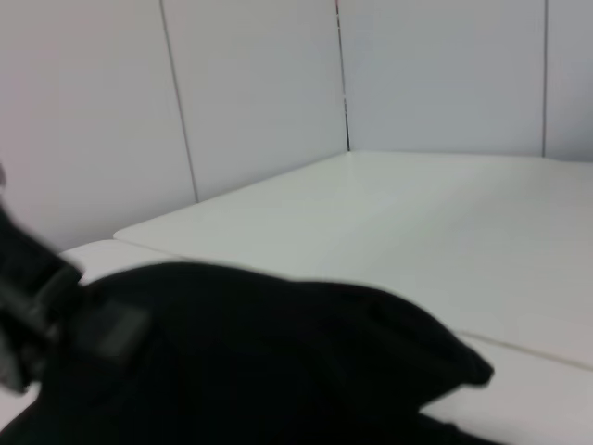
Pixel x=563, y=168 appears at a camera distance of 87.8 cm.
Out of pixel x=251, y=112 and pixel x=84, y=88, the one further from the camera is pixel x=251, y=112.
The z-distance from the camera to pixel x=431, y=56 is 102.4 cm.
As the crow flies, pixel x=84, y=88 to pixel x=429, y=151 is 62.8 cm.
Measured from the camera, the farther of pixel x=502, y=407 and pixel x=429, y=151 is pixel x=429, y=151.
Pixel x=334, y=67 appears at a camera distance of 113.5 cm.
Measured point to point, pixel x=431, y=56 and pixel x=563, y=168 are 31.3 cm apart.
